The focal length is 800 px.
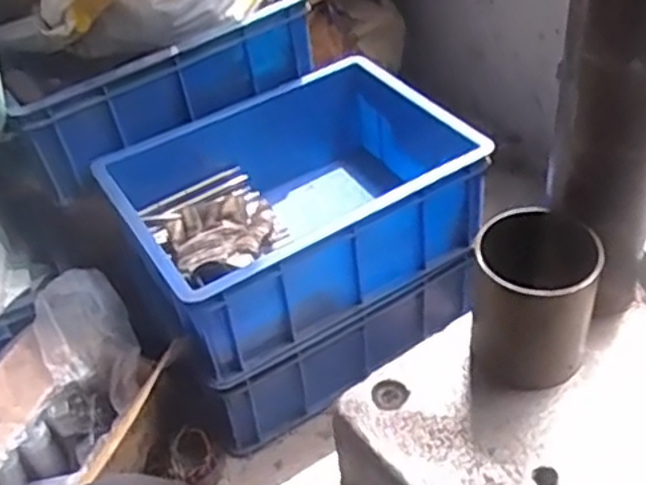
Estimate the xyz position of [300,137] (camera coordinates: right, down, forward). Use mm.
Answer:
(-31, -141, 1080)

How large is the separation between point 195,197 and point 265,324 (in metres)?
0.247

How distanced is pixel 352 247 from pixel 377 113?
0.266 m

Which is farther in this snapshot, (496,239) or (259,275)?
(259,275)

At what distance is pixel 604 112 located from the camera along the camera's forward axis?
42.2cm

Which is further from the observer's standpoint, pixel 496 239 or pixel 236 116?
pixel 236 116

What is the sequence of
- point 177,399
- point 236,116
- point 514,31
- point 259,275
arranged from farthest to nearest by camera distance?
point 514,31, point 236,116, point 177,399, point 259,275

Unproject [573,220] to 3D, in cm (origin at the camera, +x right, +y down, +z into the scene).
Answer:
(14.7, -1.3, 46.5)

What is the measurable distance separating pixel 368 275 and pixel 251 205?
20.7 centimetres

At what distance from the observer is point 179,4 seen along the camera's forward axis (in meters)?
0.966

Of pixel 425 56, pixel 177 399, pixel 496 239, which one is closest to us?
pixel 496 239

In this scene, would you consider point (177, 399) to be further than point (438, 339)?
Yes

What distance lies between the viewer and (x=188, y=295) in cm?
79.0

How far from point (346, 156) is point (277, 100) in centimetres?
12.7

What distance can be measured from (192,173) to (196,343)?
9.48 inches

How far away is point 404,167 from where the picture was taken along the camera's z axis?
1092mm

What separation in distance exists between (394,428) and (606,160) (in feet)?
0.641

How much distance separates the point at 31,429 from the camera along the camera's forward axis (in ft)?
2.936

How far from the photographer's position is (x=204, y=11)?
0.998 metres

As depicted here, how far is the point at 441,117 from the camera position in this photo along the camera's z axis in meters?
1.040

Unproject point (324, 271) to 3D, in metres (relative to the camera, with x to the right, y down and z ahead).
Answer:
(0.002, 0.031, 0.876)

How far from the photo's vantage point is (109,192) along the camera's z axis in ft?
3.158

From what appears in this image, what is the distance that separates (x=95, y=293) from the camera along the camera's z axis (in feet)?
3.165
